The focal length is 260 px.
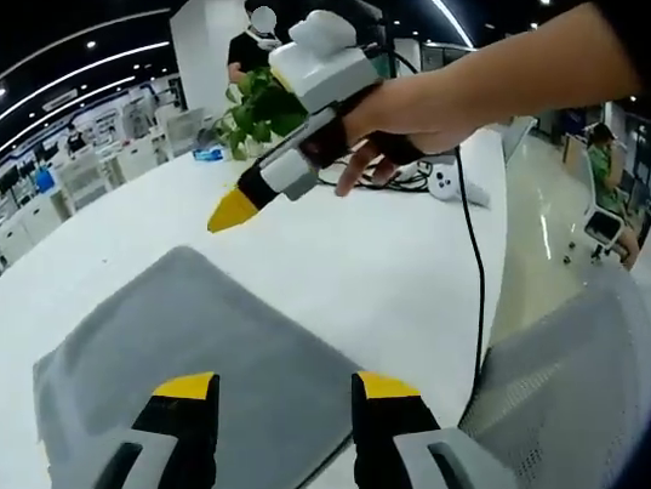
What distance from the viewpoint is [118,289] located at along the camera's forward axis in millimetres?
313

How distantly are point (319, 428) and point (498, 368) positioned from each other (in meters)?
0.18

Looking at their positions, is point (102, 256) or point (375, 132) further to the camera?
point (102, 256)

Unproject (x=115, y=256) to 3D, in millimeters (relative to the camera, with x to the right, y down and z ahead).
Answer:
(-415, 18, 387)

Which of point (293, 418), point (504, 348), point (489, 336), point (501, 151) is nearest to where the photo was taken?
point (293, 418)

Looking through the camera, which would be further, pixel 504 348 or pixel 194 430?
pixel 504 348

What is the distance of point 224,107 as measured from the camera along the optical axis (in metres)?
2.77

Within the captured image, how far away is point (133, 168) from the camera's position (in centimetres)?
201.0

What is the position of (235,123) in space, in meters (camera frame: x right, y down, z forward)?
(-0.226, -0.321, 0.591)

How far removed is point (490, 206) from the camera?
460 mm

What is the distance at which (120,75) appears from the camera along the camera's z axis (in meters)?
3.39

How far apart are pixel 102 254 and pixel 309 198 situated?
470mm

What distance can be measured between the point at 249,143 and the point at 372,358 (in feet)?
2.10

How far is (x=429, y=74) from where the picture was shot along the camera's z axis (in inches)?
5.93

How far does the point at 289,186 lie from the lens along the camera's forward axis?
19.6cm

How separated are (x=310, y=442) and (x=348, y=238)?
0.28 metres

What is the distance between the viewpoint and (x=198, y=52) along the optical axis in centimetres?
251.4

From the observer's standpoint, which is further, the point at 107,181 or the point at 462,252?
the point at 107,181

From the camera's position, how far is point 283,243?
387 millimetres

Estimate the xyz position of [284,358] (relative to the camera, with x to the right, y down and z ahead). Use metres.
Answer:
(-0.039, 0.112, 0.233)

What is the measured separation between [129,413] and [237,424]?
0.411ft

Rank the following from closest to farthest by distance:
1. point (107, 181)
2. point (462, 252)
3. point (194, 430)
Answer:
point (194, 430), point (462, 252), point (107, 181)

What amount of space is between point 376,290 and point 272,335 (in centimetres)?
13.3
